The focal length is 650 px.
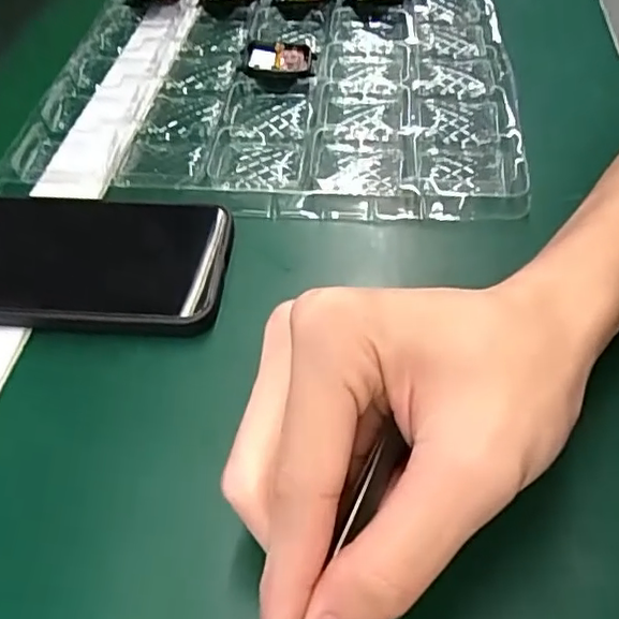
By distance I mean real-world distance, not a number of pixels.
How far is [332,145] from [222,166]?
63 mm

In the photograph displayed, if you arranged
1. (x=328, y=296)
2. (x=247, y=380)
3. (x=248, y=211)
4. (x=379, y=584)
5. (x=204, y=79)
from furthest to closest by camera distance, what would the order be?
(x=204, y=79), (x=248, y=211), (x=247, y=380), (x=328, y=296), (x=379, y=584)

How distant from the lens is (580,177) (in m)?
0.706

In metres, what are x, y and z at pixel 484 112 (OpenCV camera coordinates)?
(0.104, -0.118, 0.387)

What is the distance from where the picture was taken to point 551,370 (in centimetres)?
19.5

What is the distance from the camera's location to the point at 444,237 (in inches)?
12.67

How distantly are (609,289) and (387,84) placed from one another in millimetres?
237

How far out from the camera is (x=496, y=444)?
6.82 inches

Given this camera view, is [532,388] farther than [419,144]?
No

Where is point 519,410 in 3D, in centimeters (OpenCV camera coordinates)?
(5.8, 2.8, 18.0)

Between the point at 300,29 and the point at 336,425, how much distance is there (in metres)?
0.375

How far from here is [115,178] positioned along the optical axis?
1.156 feet

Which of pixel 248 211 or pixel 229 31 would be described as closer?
pixel 248 211

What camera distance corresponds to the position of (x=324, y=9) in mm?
464

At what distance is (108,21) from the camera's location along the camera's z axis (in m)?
0.496

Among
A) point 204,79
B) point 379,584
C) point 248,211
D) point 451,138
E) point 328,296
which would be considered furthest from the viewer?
point 204,79

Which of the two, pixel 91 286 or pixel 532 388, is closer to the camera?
pixel 532 388

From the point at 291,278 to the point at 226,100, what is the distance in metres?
0.157

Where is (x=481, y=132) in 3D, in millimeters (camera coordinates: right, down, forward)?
(98, -101, 371)

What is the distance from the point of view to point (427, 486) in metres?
0.168

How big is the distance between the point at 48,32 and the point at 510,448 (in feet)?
4.026

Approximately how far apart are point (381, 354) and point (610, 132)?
24.57 inches

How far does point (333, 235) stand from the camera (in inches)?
12.92
